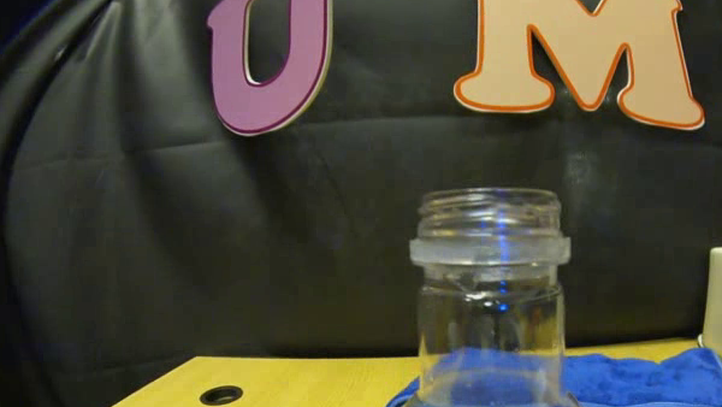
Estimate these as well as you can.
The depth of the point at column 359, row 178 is 44.1 cm.
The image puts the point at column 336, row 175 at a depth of 44.9 cm.
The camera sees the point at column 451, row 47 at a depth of 41.1 cm.
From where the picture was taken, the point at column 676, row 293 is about 35.4 cm away.
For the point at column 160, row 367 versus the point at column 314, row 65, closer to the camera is the point at column 314, row 65.
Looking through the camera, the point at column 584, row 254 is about 39.0 cm away.
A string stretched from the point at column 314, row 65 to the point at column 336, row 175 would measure 16.2 cm.
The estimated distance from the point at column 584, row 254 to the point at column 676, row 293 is 15.0 cm.
